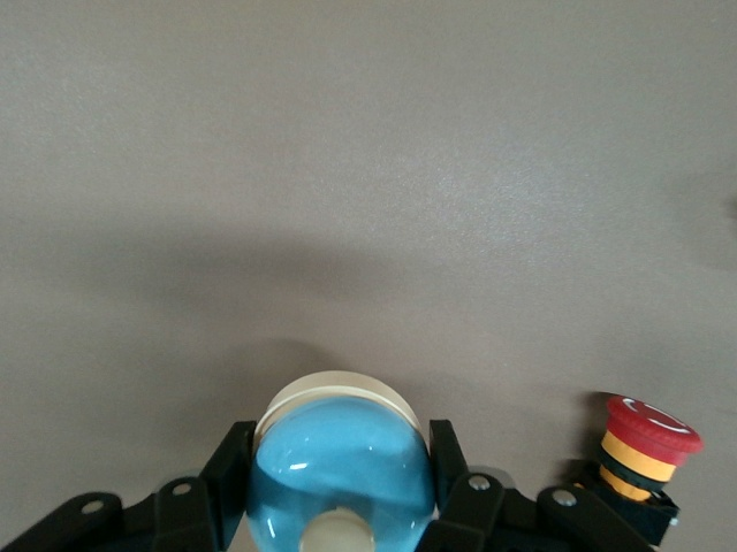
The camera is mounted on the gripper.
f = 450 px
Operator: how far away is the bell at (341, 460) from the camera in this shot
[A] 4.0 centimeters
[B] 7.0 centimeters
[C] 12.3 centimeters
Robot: C
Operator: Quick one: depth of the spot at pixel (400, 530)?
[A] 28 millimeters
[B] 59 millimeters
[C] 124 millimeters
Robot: C
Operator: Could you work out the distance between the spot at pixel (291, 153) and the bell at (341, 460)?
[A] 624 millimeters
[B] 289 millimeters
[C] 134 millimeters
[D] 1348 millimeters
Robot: C
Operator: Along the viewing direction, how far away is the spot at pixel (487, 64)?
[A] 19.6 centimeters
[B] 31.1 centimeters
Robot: A
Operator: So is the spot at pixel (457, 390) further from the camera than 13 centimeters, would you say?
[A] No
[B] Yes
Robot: B
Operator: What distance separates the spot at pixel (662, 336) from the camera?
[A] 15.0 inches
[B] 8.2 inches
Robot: B
